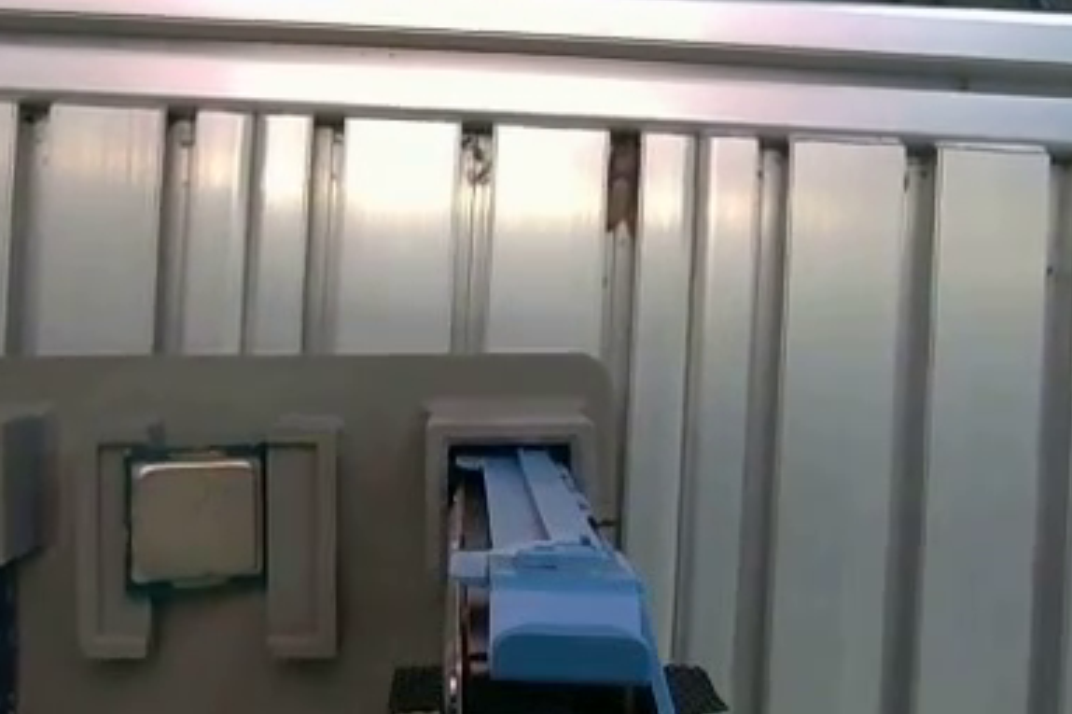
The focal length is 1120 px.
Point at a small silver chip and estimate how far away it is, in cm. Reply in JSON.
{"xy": [194, 502], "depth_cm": 27.8}
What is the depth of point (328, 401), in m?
0.29
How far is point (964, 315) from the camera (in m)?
0.30
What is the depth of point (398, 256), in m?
0.30
